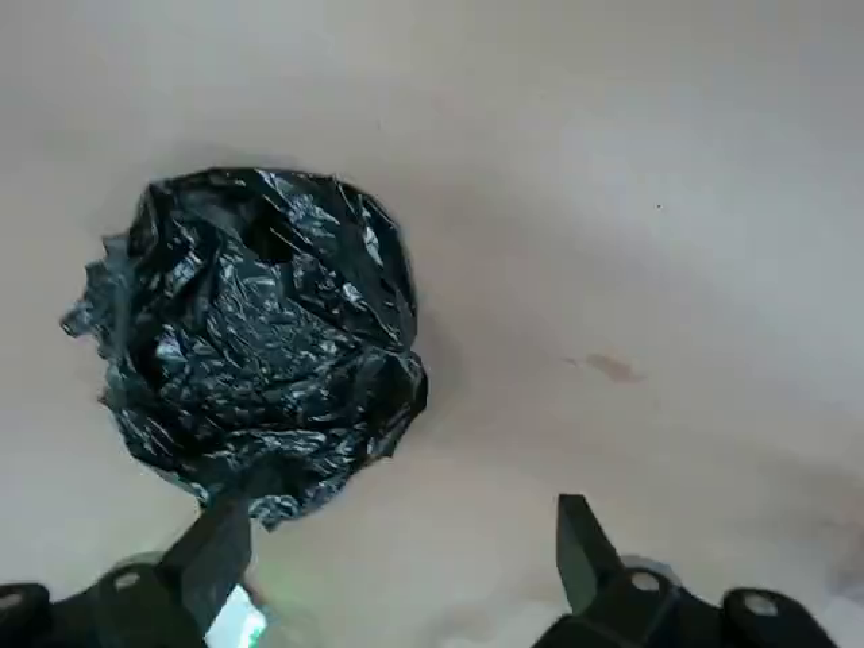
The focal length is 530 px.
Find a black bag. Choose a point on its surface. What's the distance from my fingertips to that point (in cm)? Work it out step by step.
Where the fingertips would meet: pixel (406, 501), depth: about 15.6 cm
Black bag: pixel (250, 311), depth: about 53.7 cm
Forward = object depth - fingertip depth = 53.7 - 15.6 = 38.1 cm
Right of the fingertips: about -18.0 cm
Down from the fingertips: about -7.2 cm
Distance = sqrt(forward^2 + right^2 + down^2) = sqrt(38.1^2 + (-18.0)^2 + (-7.2)^2) = 42.7 cm
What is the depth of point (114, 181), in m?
0.478
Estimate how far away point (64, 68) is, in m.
0.437
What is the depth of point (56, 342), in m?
0.533
